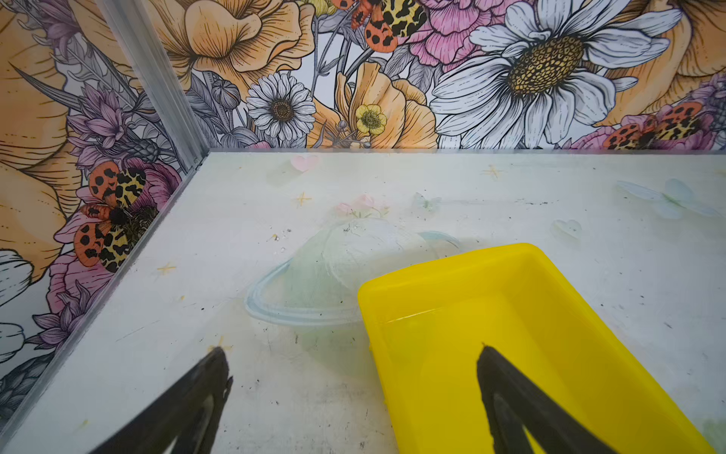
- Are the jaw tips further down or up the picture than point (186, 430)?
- Up.
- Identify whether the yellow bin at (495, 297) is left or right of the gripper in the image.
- Right.
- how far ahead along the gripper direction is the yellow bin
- 6.0 inches.
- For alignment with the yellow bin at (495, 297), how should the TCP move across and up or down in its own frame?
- Right by 6.2 inches, down by 4.3 inches.
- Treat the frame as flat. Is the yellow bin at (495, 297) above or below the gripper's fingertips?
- Above.
